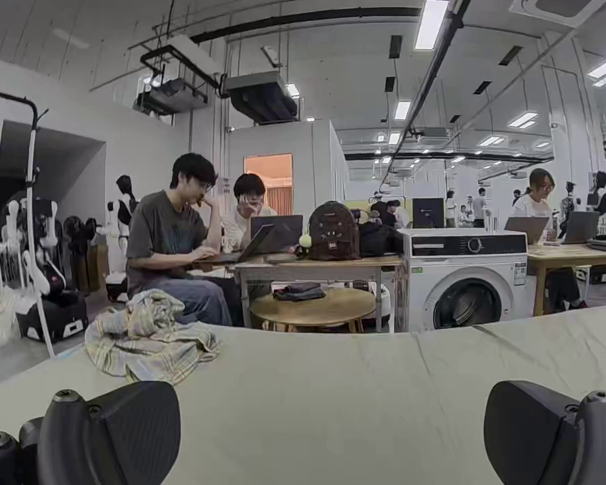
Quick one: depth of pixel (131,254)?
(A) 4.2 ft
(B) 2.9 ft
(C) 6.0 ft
(A) 4.2 ft
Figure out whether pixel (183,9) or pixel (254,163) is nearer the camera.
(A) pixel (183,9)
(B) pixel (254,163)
(A) pixel (183,9)
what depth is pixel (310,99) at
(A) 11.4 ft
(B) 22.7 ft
(B) 22.7 ft
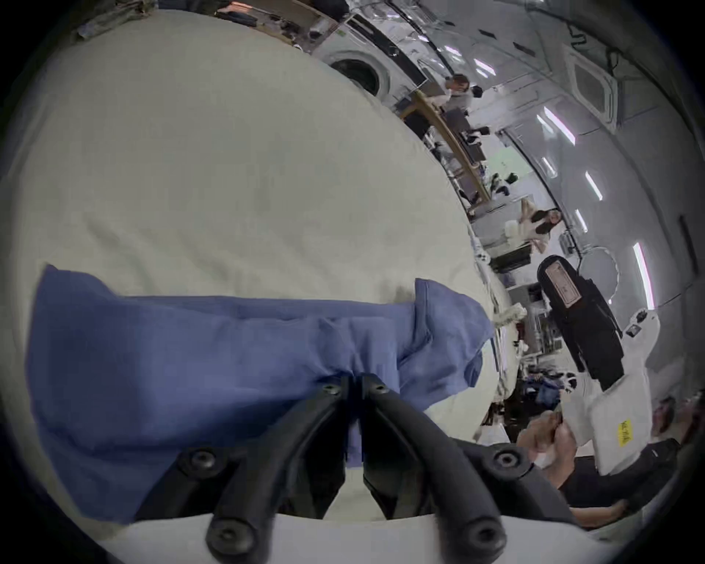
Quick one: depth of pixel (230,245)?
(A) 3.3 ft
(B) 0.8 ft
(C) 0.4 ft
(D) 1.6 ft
(C) 0.4 ft
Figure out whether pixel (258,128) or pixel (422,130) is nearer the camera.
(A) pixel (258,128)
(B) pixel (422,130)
(A) pixel (258,128)
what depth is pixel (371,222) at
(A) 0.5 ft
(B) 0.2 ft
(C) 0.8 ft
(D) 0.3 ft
(C) 0.8 ft
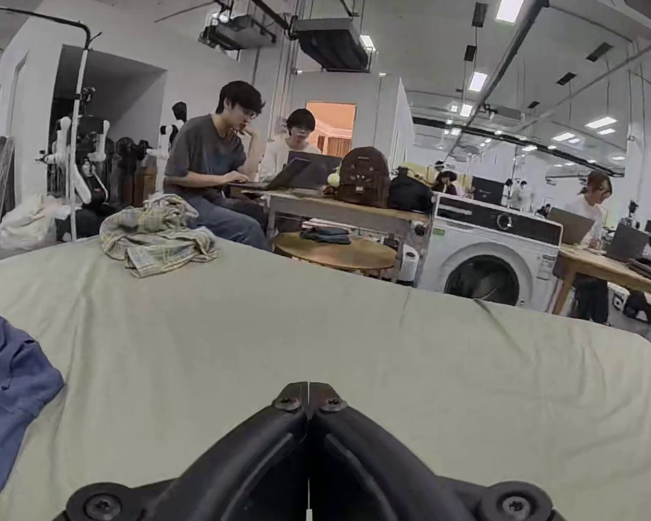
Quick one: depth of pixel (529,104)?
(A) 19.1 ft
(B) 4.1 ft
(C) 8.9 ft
(A) 19.1 ft
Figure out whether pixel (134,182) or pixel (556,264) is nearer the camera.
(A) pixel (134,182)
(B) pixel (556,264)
(B) pixel (556,264)
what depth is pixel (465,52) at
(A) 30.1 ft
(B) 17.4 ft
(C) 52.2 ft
(B) 17.4 ft
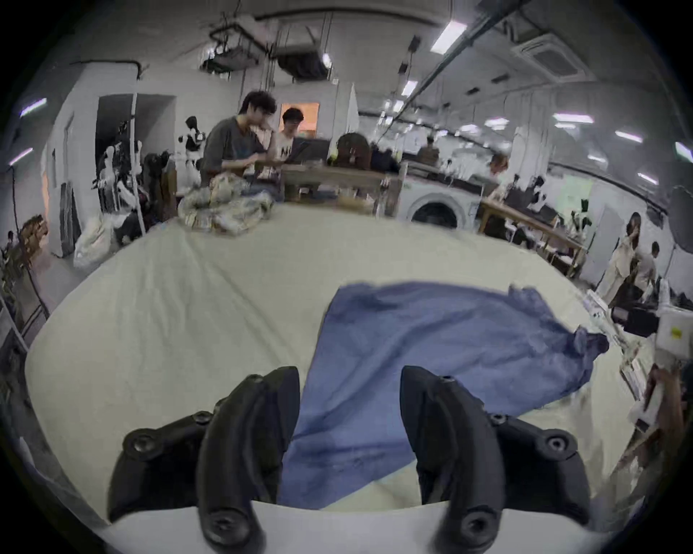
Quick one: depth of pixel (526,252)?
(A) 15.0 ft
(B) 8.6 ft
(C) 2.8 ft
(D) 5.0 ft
(C) 2.8 ft
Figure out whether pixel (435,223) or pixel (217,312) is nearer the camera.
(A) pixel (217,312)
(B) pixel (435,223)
(A) pixel (217,312)
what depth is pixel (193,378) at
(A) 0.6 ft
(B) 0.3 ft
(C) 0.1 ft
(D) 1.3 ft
(A) 0.6 ft
